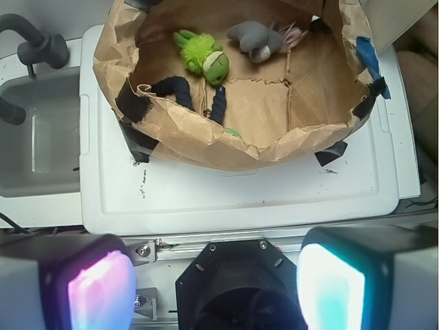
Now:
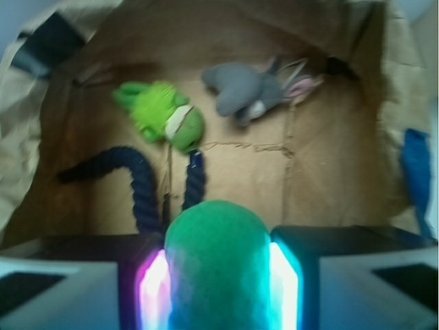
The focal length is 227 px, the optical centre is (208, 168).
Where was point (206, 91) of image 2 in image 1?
[228, 45]
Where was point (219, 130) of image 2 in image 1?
[239, 70]
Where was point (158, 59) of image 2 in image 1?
[195, 24]
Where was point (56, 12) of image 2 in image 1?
out of view
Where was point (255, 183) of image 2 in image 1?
[265, 105]
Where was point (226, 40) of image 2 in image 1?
[242, 11]
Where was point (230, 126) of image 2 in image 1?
[246, 67]
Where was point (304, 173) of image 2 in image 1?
[300, 98]
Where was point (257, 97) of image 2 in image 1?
[265, 42]
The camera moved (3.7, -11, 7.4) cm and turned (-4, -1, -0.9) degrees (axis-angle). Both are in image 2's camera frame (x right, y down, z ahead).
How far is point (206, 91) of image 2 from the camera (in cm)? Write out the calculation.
In image 1: (228, 45)
Lens distortion: small
Without the rotation = (228, 45) rotated by (4, 1, 0.9) degrees = (235, 24)
Parallax in y = 24 − 91 = -67 px
Pixels from centre = 24 − 168 = -144 px
Depth = (focal length × move down − pixels from centre × move ahead) ÷ parallax = (227 × (-11) − (-144) × 7.4) ÷ (-67) = (-2497 − (-1065.6)) ÷ (-67) = -1431.4 ÷ (-67) = 21.4 cm
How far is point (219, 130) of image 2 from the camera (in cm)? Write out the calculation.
In image 1: (239, 70)
Lens distortion: small
Without the rotation = (239, 70) rotated by (4, 1, 0.9) degrees = (246, 51)
Parallax in y = 51 − 130 = -79 px
Pixels from centre = 51 − 168 = -117 px
Depth = (focal length × move down − pixels from centre × move ahead) ÷ parallax = (227 × (-11) − (-117) × 7.4) ÷ (-79) = (-2497 − (-865.8)) ÷ (-79) = -1631.2 ÷ (-79) = 20.6 cm
